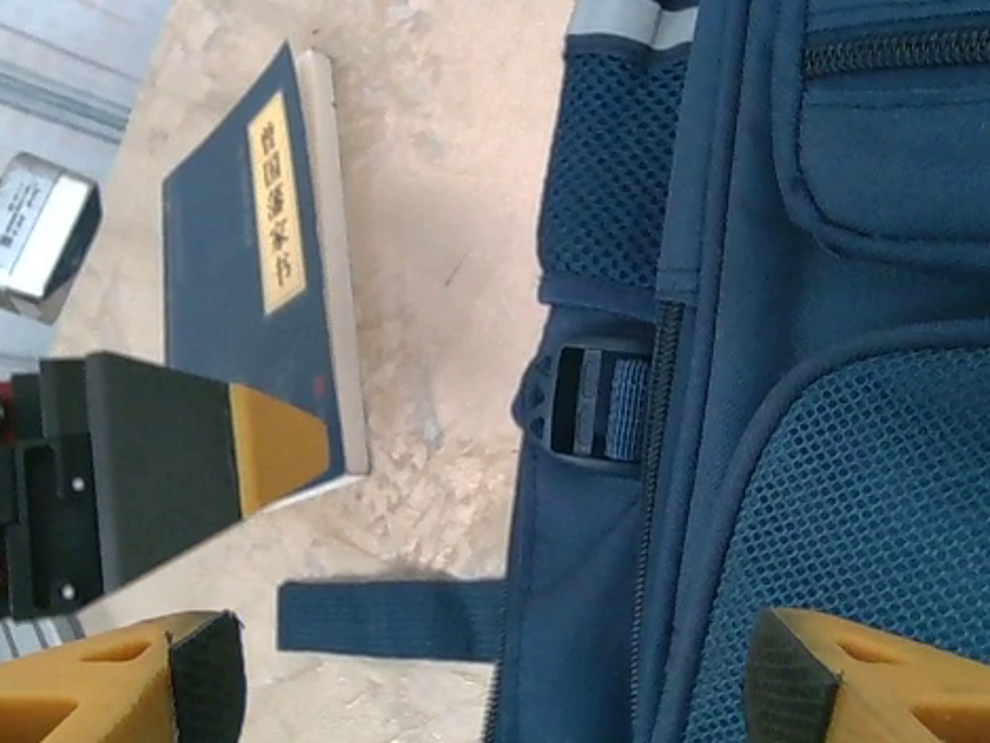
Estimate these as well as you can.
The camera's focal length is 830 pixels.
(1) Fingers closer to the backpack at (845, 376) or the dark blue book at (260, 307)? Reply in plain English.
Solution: The backpack is the closer one.
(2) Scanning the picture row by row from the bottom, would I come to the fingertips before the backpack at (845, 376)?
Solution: Yes.
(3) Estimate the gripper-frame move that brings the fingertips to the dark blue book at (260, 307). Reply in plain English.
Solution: Move 0.098 m to the left, 0.059 m down and 0.244 m forward.
